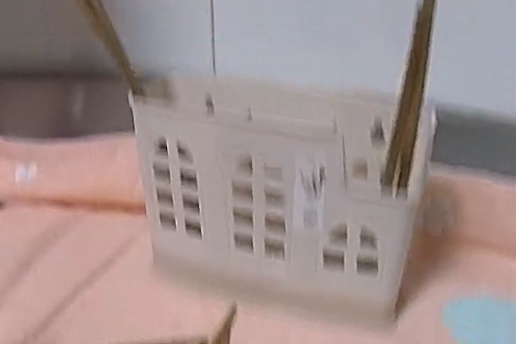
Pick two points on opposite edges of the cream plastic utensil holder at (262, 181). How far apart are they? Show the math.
Actual span ~ 14.6 cm
Edges: (262, 297), (286, 88)
Apparent span = sqrt((286 - 262)**2 + (297 - 88)**2) = 210 px
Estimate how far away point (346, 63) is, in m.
0.41
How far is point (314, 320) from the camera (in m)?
0.37
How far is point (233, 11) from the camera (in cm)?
42.0
